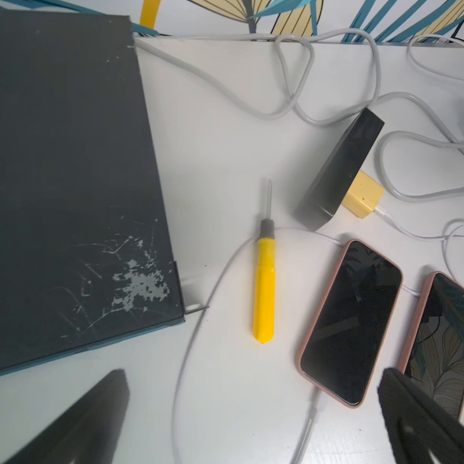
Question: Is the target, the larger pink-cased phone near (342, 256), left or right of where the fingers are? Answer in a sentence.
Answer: To center on the larger pink-cased phone near (342, 256), the arm must translate right.

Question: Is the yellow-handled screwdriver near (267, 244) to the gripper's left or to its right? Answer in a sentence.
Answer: In this image, the yellow-handled screwdriver near (267, 244) sits on the gripper's right.

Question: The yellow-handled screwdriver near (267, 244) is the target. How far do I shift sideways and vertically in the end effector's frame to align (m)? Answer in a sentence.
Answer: Aligning the claw with the yellow-handled screwdriver near (267, 244) in the end effector's frame takes 0.015 m to the right and 0.043 m down.

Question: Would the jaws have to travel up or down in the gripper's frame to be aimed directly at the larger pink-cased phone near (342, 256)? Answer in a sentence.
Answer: In the tool frame, the vertical direction toward the larger pink-cased phone near (342, 256) is down.

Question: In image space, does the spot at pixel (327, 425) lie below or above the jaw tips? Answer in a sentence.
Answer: In the picture, the spot at pixel (327, 425) is below the jaw tips.

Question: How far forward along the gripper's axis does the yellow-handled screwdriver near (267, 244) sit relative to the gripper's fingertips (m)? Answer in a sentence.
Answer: Measured along the approach axis, the fingertips are short of the yellow-handled screwdriver near (267, 244) by 0.167 m.

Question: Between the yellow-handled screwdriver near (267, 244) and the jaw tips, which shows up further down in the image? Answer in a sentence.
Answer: In the image, the jaw tips appear further down.

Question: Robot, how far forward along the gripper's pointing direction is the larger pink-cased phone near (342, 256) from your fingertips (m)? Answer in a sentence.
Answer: In the gripper's forward direction, the gap from the tips to the larger pink-cased phone near (342, 256) measures 0.181 m.

